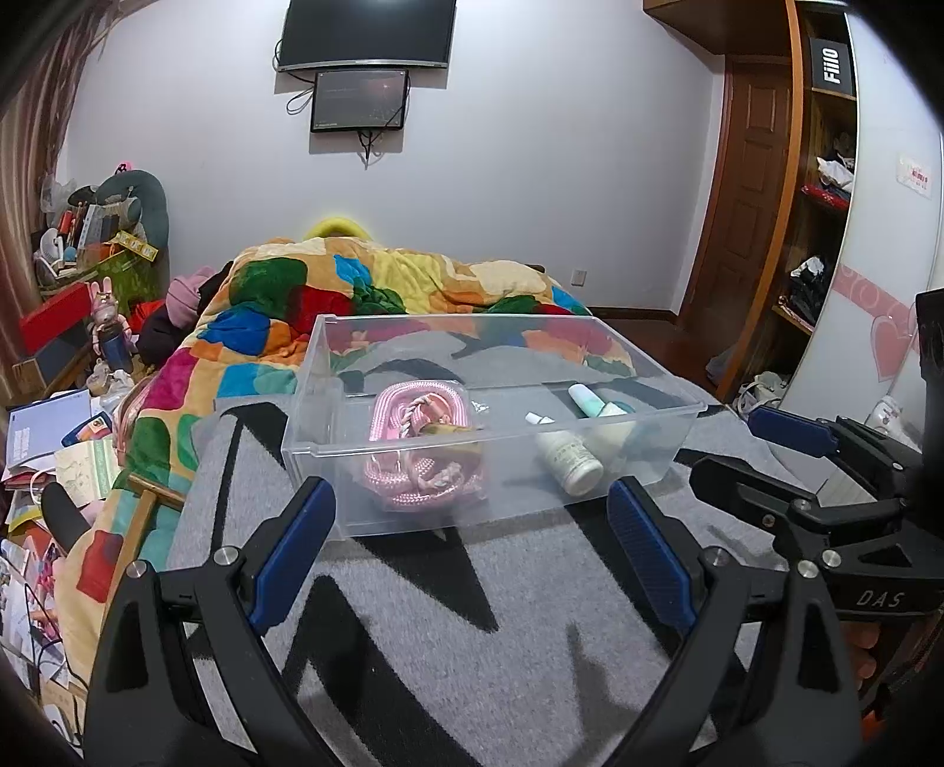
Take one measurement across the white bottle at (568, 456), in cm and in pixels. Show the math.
Real size ≈ 2.3 cm
Edges: (551, 471), (583, 445)
Size in pixels = √((583 - 551)² + (471 - 445)²) = 41 px
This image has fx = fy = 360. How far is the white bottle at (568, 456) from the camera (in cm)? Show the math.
Depth = focal length × real size / size in pixels = 360 × 2.3 / 41 = 20.2 cm
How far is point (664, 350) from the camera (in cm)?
190.2
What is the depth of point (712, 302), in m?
1.897
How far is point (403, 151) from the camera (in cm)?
134.9
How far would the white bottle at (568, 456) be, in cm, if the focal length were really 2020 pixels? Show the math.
Depth = focal length × real size / size in pixels = 2020 × 2.3 / 41 = 113.3 cm
